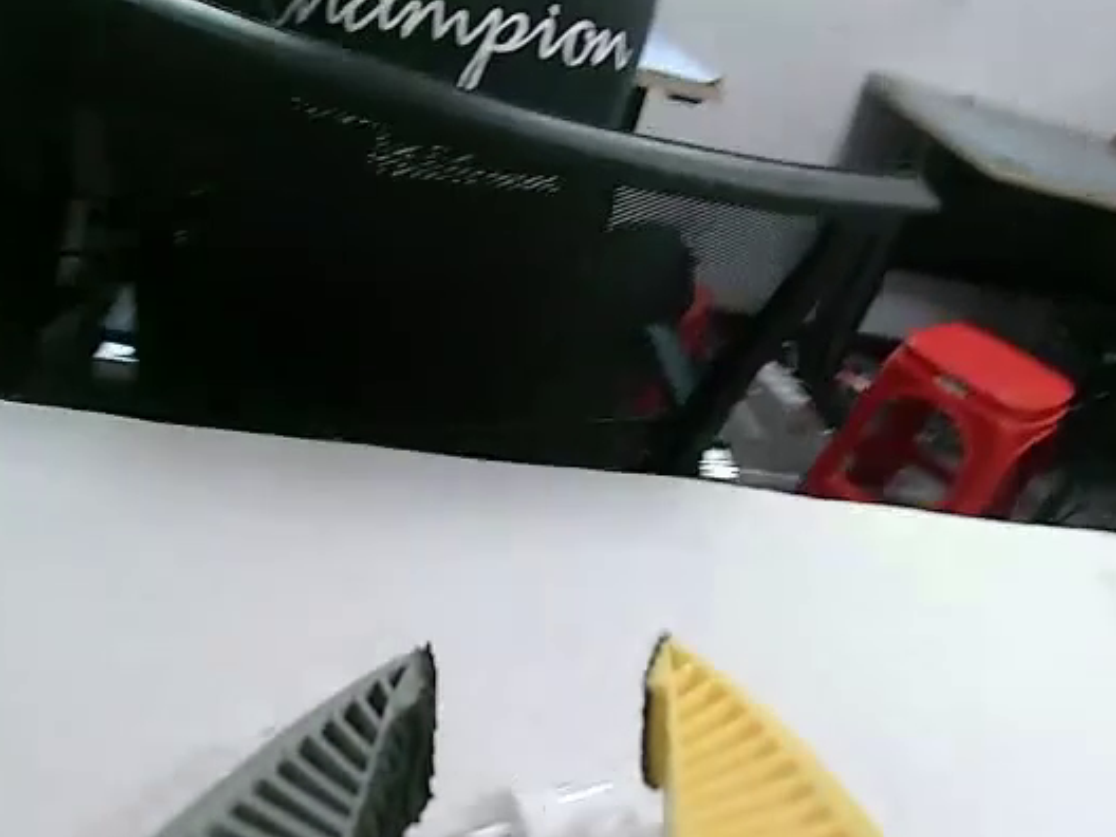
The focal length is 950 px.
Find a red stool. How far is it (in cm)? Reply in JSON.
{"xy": [945, 404], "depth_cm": 155.6}
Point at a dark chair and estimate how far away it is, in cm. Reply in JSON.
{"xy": [425, 193], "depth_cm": 51.2}
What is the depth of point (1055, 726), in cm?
46.6
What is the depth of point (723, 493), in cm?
55.4
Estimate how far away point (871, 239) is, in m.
0.568
